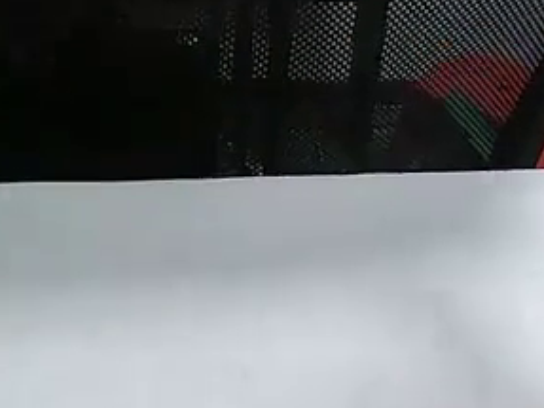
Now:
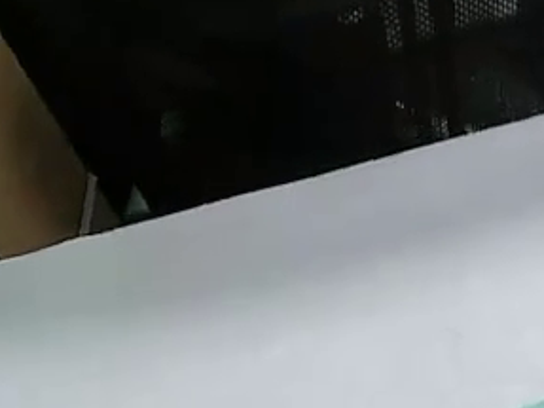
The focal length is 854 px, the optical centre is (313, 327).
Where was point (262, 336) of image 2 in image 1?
[28, 337]
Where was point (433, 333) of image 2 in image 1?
[213, 365]
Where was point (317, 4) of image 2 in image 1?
[157, 16]
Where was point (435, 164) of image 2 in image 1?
[246, 199]
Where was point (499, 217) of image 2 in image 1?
[300, 264]
